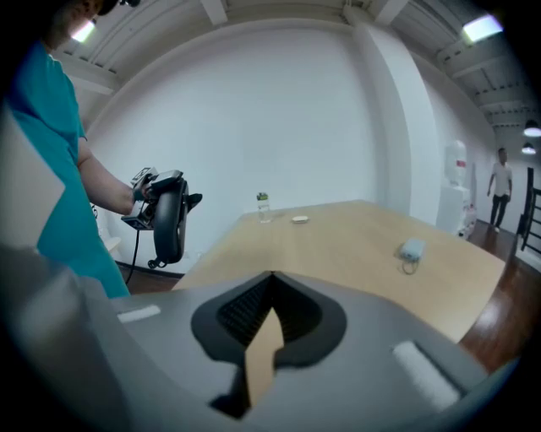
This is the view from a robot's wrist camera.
<question>Which one is deeper in the image, pixel (376, 240) or pixel (317, 153)?</question>
<answer>pixel (317, 153)</answer>
<question>What's the depth to pixel (190, 201)? Answer in millimeters.</question>
<answer>283 mm</answer>
<question>Is pixel (320, 157) nearer the camera than pixel (352, 213) is? (Y/N)</question>
<answer>N</answer>
<question>Measured from the camera, is pixel (161, 242) farther than pixel (339, 199)? (Y/N)</question>
<answer>N</answer>
